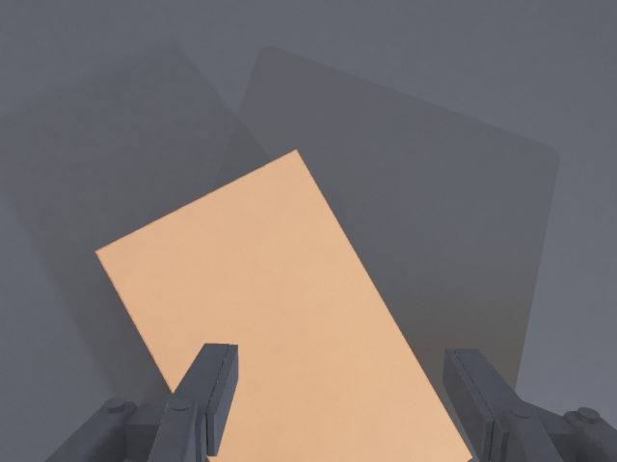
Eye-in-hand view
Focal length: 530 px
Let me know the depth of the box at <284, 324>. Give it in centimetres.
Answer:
24.6
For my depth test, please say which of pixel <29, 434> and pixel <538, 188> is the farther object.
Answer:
pixel <538, 188>
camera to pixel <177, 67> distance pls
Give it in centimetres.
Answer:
30.6
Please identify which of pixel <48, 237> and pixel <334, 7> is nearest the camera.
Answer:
pixel <48, 237>
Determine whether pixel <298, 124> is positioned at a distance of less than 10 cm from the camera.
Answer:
no
